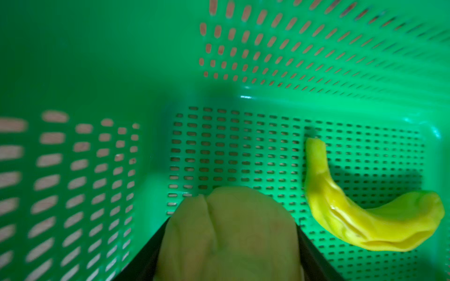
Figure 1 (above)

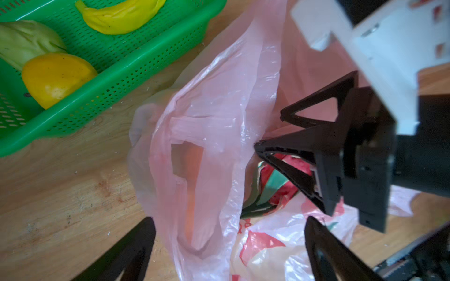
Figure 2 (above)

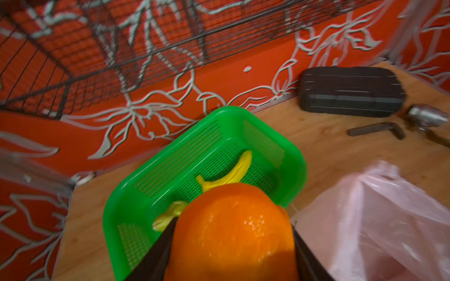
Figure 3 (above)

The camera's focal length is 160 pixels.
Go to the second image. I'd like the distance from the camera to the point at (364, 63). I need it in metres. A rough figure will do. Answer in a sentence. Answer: That's 0.07 m.
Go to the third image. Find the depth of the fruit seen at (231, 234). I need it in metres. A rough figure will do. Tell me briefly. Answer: Maybe 0.07 m.
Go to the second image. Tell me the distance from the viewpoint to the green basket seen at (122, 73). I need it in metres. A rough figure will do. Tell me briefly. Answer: Maybe 0.18 m.
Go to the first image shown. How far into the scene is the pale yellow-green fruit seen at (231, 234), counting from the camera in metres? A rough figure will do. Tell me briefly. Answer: Roughly 0.07 m from the viewpoint.
